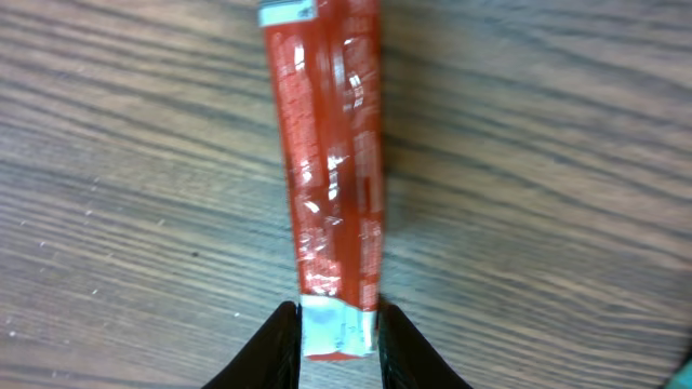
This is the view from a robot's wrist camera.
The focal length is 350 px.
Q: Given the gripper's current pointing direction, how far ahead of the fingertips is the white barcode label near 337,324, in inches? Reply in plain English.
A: The remaining forward travel before the fingers are even with the white barcode label near 337,324 is 0.4in.
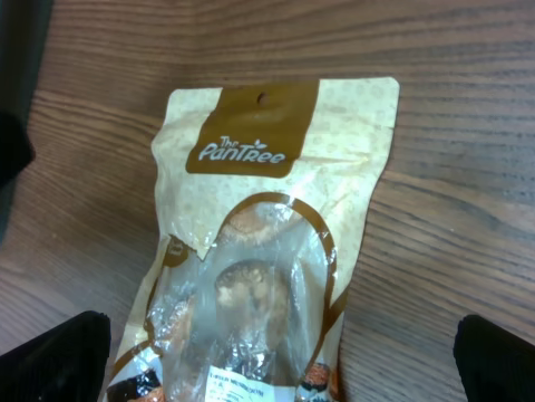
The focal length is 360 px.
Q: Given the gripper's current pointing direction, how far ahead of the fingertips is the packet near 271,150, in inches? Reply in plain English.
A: The remaining forward travel before the fingers are even with the packet near 271,150 is 4.7in.
